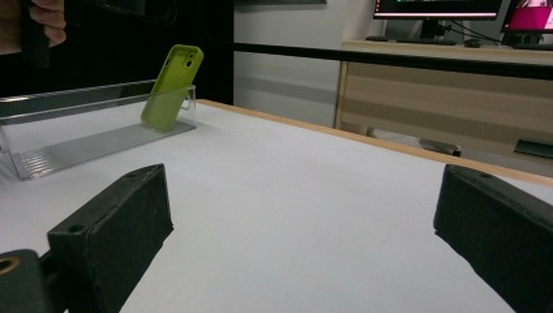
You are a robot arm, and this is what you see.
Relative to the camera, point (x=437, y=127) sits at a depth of 134.3 centimeters.
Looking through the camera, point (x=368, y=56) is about 109.7 centimeters away.
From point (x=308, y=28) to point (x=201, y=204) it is 143.3 centimeters.
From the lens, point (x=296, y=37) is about 154.4 centimeters away.
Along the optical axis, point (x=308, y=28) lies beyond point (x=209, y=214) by 122.6 centimeters.
